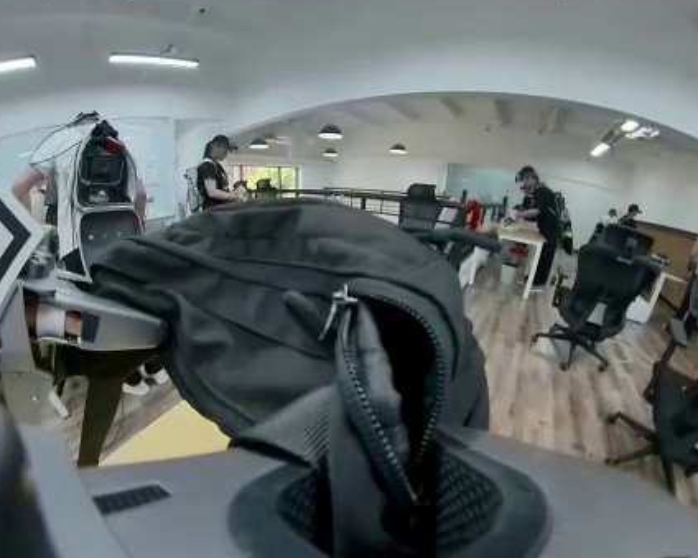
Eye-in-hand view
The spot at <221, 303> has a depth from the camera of 0.17 m.
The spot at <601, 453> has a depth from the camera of 0.68 m.
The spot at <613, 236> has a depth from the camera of 0.87 m.
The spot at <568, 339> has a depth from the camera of 1.43 m.
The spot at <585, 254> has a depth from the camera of 1.05 m.
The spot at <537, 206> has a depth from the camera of 2.40 m.
